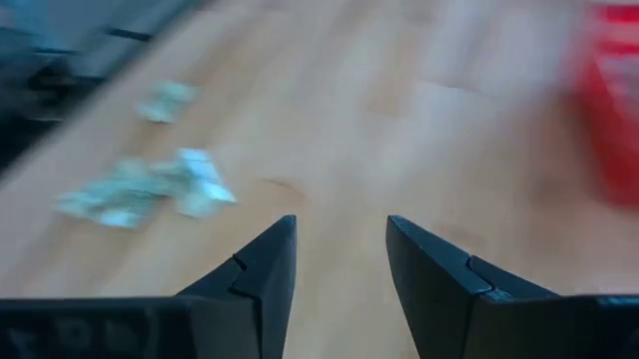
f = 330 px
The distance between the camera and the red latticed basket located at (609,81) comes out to 8 in.
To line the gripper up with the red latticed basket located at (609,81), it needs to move 7 in to the right.
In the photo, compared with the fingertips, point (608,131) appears higher.
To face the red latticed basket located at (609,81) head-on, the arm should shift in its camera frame up.
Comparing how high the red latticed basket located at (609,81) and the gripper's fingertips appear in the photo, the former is higher.
